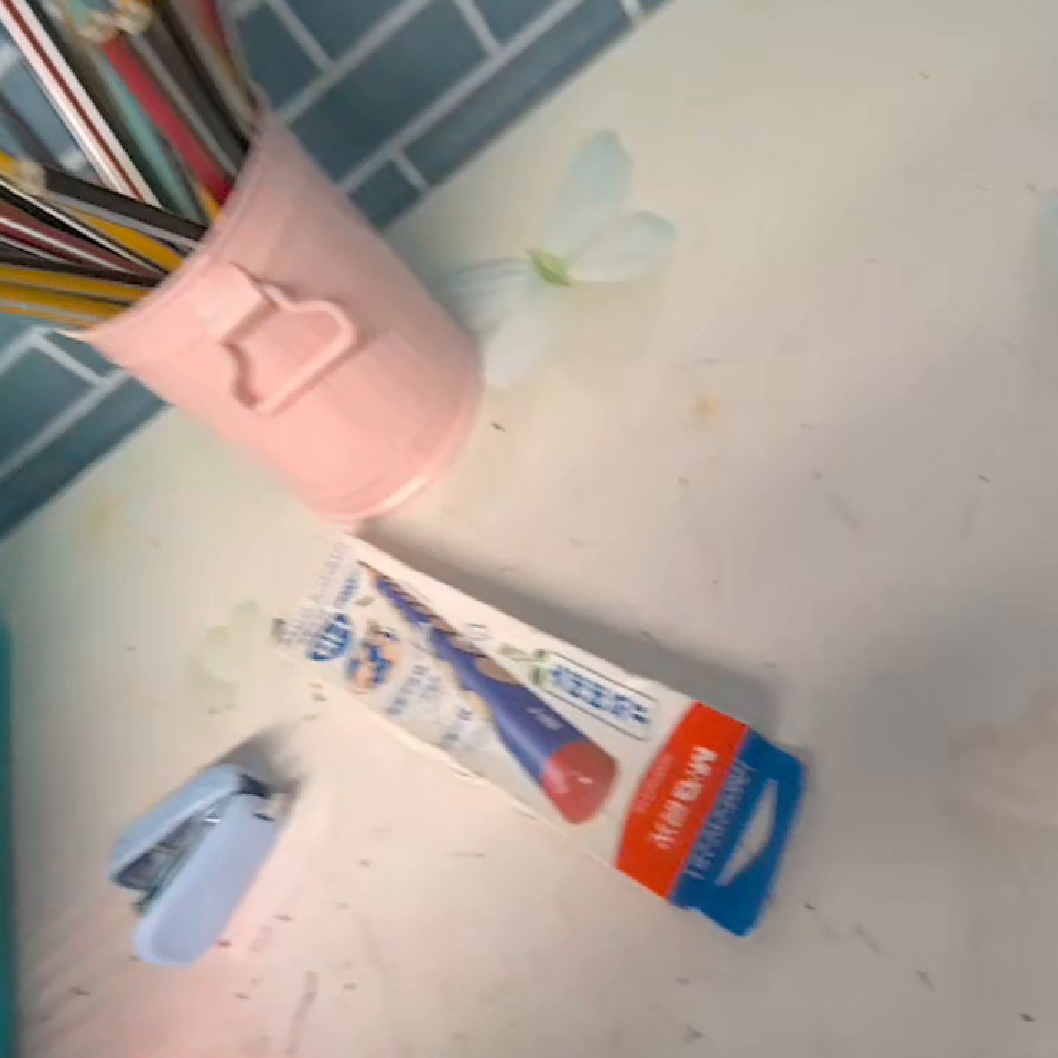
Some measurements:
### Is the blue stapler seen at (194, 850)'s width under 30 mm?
No

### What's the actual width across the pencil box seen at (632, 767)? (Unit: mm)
44 mm, roughly.

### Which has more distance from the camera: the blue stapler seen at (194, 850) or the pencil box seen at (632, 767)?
The blue stapler is farther.

